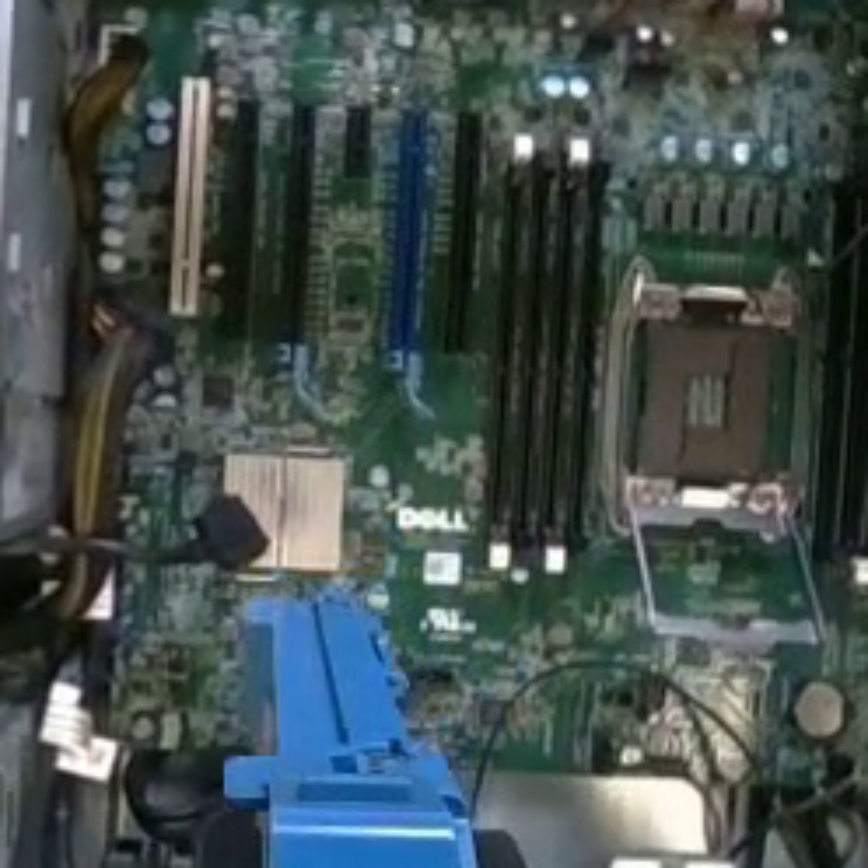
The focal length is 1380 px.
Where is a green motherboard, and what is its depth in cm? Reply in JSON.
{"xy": [386, 215], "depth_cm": 51.8}
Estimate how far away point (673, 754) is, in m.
0.523
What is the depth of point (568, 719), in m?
0.524
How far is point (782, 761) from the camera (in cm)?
52.4
